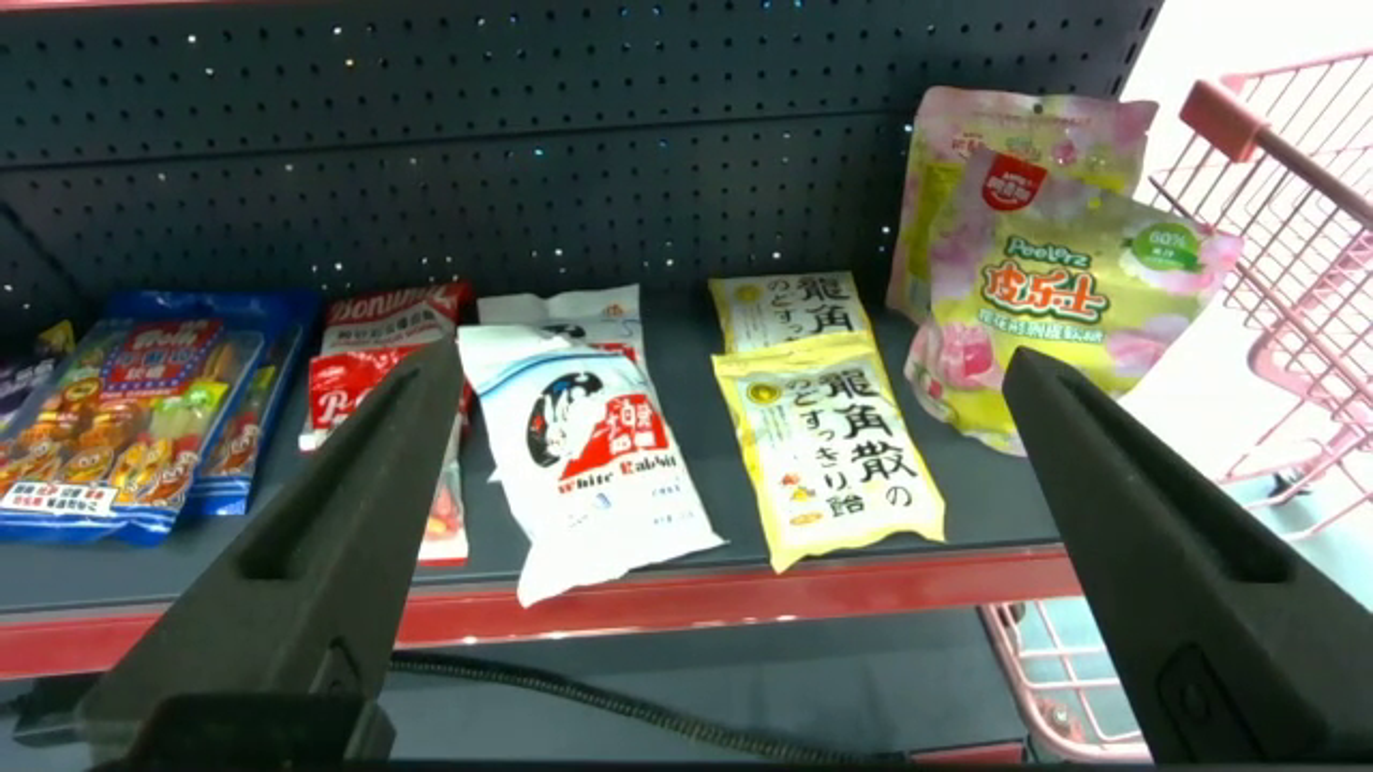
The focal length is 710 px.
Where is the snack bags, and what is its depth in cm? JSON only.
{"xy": [580, 451], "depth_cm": 46.1}
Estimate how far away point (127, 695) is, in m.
0.07
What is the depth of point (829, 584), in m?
0.45
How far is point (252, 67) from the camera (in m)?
0.47
